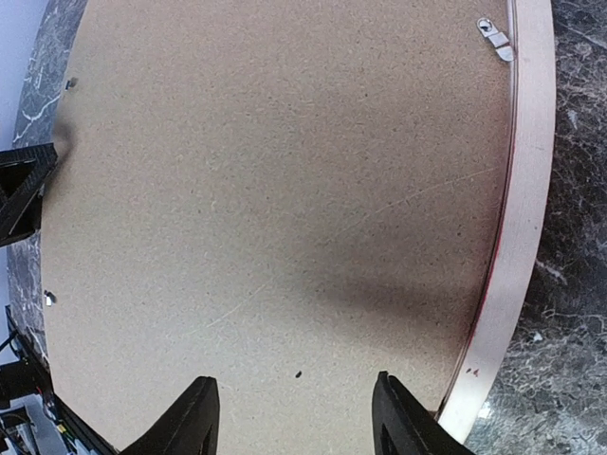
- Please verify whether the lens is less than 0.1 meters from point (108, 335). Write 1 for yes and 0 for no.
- 0
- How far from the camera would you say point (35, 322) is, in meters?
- around 0.379 meters
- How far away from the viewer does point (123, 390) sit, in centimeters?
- around 19.2 centimeters
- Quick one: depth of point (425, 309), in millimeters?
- around 121 millimeters
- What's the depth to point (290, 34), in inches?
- around 5.3 inches
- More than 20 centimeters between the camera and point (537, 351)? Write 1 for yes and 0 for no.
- 0
